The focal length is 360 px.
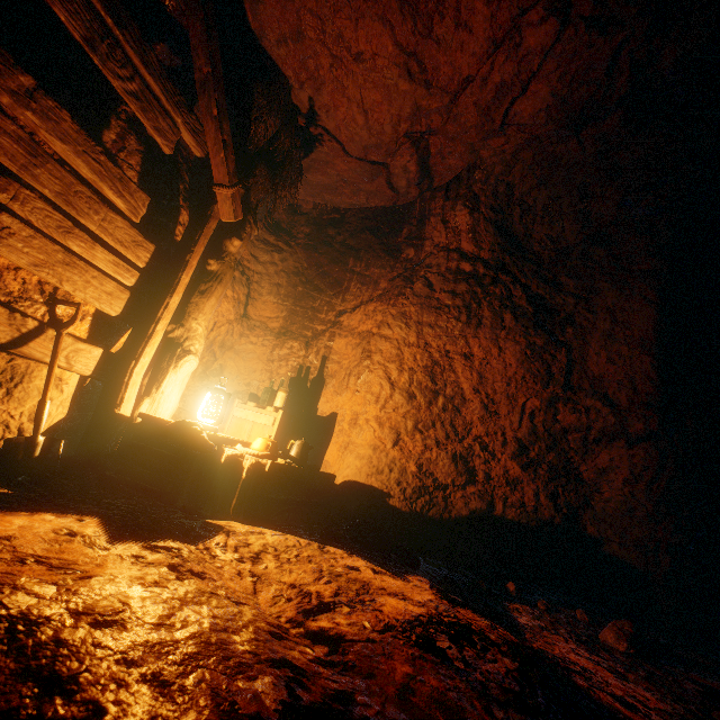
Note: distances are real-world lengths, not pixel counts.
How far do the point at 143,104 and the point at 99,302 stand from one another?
1.63 m

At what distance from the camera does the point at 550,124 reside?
12.2ft

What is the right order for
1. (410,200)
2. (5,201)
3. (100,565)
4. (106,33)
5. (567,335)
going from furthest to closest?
1. (410,200)
2. (567,335)
3. (106,33)
4. (5,201)
5. (100,565)

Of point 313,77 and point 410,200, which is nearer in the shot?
point 313,77

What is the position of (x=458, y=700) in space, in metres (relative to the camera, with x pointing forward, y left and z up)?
(1.13, -0.31, -1.07)

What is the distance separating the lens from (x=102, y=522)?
1.63 meters

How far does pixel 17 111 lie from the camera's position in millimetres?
2182

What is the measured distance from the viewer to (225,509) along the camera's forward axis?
291 centimetres

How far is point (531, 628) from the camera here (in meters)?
2.64

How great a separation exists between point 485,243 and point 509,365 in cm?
159

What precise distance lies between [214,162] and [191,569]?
3393 millimetres

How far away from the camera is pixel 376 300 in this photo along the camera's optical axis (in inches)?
201

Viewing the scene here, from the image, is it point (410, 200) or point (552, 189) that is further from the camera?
point (410, 200)

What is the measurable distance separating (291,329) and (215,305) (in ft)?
5.41

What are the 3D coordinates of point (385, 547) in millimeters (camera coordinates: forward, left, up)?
(3064, -215, -1594)

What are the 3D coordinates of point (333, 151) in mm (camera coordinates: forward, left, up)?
(4844, 356, 2808)

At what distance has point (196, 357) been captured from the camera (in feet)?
11.6

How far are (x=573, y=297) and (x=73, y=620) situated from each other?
508 cm

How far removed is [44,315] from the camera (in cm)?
272

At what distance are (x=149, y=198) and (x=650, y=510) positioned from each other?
578cm

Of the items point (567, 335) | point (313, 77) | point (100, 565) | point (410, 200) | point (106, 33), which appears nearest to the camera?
point (100, 565)

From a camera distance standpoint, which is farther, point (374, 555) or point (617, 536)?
point (617, 536)

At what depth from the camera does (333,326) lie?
17.3ft
